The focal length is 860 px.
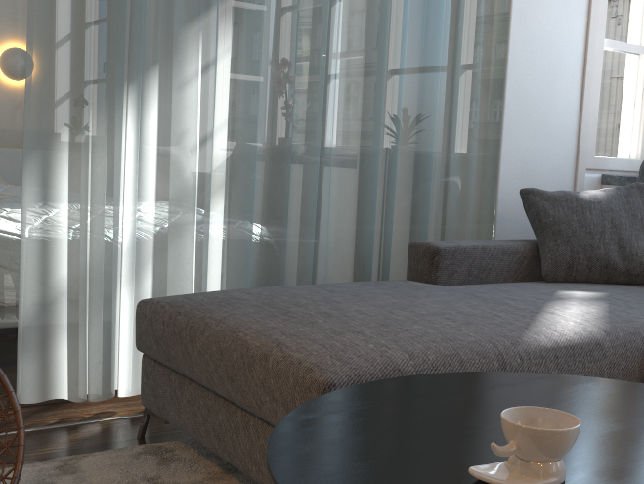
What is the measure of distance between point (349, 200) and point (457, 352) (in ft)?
4.06

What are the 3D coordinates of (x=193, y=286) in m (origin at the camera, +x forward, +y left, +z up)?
(2.73, 0.40, -0.14)

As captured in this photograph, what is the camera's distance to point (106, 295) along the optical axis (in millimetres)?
2578

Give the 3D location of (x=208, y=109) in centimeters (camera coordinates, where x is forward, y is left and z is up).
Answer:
(269, 35, 41)

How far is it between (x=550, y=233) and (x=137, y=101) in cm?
144

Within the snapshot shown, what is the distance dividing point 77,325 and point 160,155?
1.81 feet

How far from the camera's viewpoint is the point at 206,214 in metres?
2.73

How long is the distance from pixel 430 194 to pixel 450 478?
7.58 ft

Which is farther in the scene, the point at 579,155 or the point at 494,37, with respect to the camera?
the point at 579,155

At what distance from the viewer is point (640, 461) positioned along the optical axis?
1.05 meters

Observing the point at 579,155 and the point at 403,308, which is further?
the point at 579,155

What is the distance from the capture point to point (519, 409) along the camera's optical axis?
102 centimetres

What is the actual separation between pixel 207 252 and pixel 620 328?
127 cm

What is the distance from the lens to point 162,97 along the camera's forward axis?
8.55 feet

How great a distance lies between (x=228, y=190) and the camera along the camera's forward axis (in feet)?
9.04

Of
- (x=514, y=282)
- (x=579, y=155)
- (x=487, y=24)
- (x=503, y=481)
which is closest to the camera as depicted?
(x=503, y=481)

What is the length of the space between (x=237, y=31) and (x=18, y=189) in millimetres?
822

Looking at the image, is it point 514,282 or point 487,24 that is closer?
point 514,282

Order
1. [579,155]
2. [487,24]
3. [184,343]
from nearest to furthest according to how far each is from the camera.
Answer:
[184,343] < [487,24] < [579,155]

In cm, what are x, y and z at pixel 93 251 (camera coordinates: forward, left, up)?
(254, 66, -3)

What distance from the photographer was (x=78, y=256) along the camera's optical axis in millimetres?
2520

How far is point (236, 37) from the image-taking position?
2.72 metres

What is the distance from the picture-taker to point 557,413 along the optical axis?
101cm
